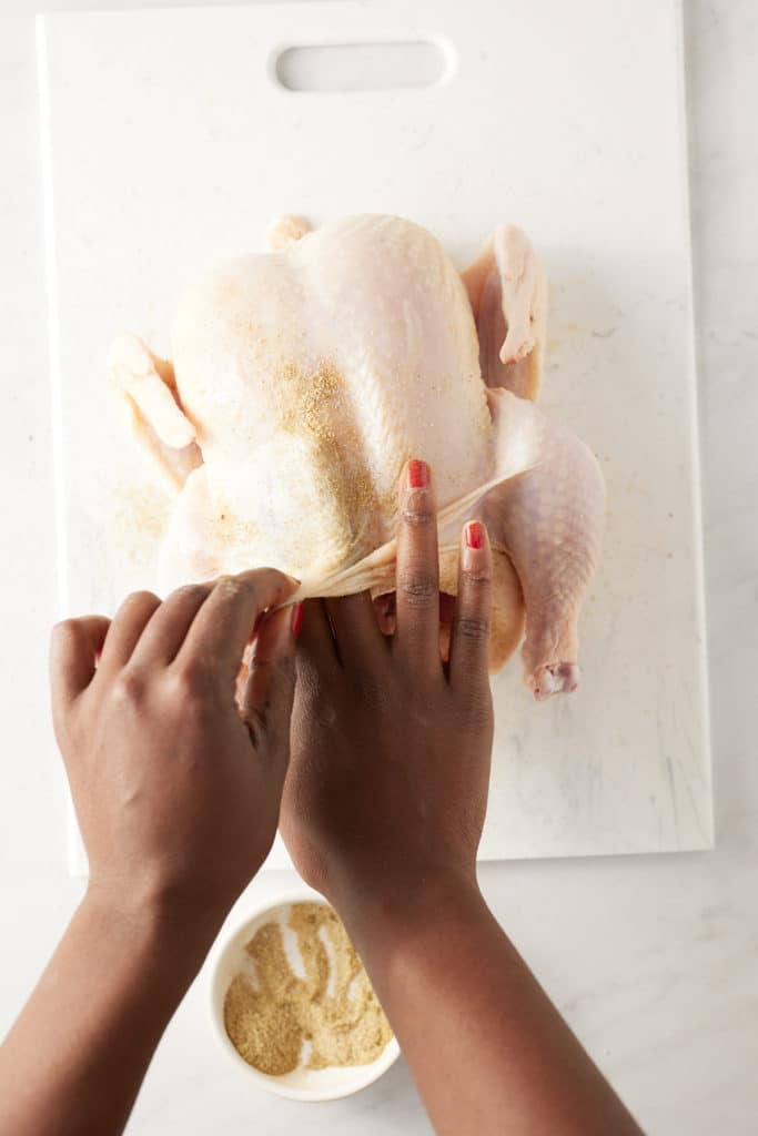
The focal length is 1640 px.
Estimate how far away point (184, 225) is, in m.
0.789
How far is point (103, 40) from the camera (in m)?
0.786
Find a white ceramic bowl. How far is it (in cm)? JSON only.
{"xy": [296, 1078], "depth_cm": 76.3}
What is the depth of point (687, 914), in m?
0.803
